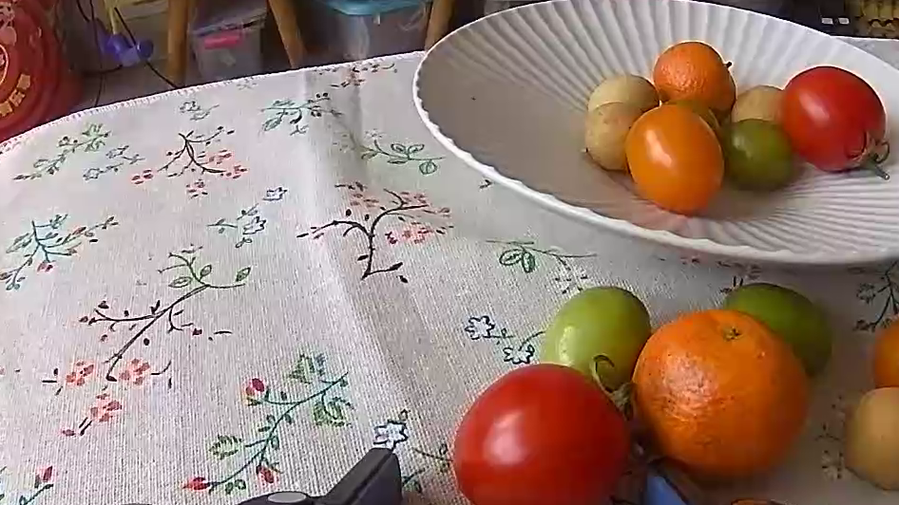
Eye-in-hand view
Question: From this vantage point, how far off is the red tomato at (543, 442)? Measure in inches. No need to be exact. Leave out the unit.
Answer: 5

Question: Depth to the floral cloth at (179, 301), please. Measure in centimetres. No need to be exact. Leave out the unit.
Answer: 20

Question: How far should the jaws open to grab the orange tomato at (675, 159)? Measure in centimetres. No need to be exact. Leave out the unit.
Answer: 3

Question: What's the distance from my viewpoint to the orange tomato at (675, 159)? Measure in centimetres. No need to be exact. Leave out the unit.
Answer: 21

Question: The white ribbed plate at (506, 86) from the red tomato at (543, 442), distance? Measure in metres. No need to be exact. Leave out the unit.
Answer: 0.16

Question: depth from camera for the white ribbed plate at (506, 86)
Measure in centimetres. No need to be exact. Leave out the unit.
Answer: 26

